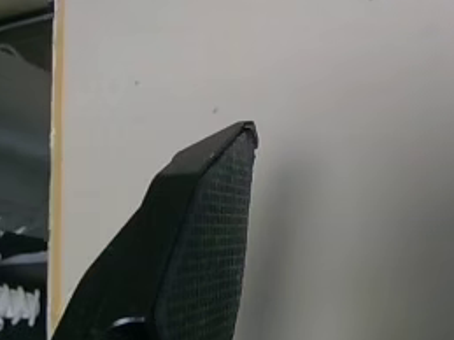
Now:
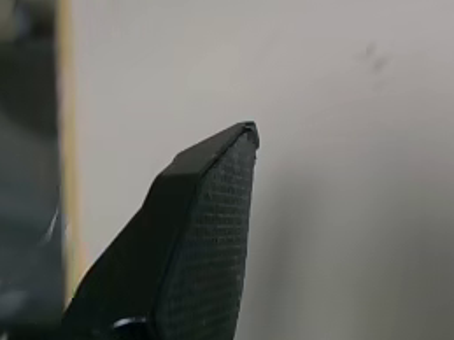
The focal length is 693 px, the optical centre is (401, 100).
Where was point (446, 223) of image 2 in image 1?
[430, 139]
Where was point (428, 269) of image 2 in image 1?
[410, 182]
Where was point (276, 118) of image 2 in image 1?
[264, 37]
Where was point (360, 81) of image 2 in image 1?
[350, 1]
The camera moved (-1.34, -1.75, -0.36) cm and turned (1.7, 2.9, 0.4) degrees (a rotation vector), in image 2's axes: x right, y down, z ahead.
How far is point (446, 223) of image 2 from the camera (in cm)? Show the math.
Match in image 1: (430, 139)
Lens distortion: small
Without the rotation = (430, 139) rotated by (-1.7, -2.9, -0.4) degrees = (395, 160)
Parallax in y = 160 - 223 = -63 px
Pixels from centre = 160 - 100 = 60 px
Depth = (focal length · move down - pixels from centre · move ahead) / parallax = (693 · (-1.75) - 60 · (-0.36)) / (-63) = (-1212.75 - (-21.6)) / (-63) = -1191.15 / (-63) = 18.9 cm
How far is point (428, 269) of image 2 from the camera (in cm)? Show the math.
Match in image 1: (410, 182)
Lens distortion: small
Without the rotation = (410, 182) rotated by (-1.7, -2.9, -0.4) degrees = (376, 203)
Parallax in y = 203 - 269 = -66 px
Pixels from centre = 203 - 100 = 103 px
Depth = (focal length · move down - pixels from centre · move ahead) / parallax = (693 · (-1.75) - 103 · (-0.36)) / (-66) = (-1212.75 - (-37.08)) / (-66) = -1175.67 / (-66) = 17.8 cm
